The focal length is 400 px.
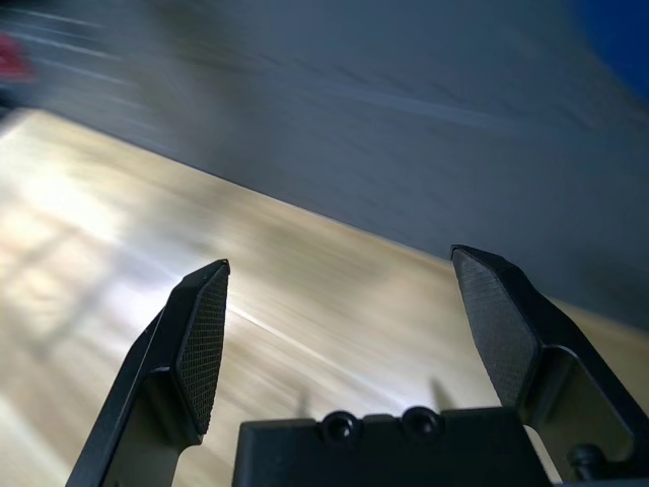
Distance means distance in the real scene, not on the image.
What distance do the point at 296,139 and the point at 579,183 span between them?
0.500 feet

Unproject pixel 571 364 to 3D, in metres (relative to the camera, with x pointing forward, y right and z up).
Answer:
(0.077, 0.049, -0.023)

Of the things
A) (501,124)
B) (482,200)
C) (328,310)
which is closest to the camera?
(501,124)

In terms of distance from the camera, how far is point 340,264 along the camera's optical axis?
0.923 ft

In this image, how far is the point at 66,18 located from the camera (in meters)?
0.271

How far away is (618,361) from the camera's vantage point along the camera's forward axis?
0.725ft

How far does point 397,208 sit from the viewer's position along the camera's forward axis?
251 mm

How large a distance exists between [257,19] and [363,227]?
15.2 cm

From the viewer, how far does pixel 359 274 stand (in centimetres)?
27.5

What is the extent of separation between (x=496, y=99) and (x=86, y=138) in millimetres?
401

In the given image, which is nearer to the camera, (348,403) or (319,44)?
(319,44)

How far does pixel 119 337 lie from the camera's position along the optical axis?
11.08 inches

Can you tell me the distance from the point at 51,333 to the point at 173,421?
0.266m

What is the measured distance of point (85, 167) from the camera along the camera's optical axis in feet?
1.254

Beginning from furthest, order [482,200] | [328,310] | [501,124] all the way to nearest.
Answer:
1. [328,310]
2. [482,200]
3. [501,124]

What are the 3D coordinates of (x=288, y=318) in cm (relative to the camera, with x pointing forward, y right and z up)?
(26.7, -2.0, -4.9)

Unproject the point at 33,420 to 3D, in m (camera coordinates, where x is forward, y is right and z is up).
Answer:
(0.262, -0.189, -0.116)

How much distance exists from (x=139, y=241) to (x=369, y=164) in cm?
20.2

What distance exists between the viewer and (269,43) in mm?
195

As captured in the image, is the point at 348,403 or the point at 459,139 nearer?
the point at 459,139

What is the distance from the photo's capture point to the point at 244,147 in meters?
0.286

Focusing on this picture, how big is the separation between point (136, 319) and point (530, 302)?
0.270m

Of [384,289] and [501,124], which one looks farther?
[384,289]
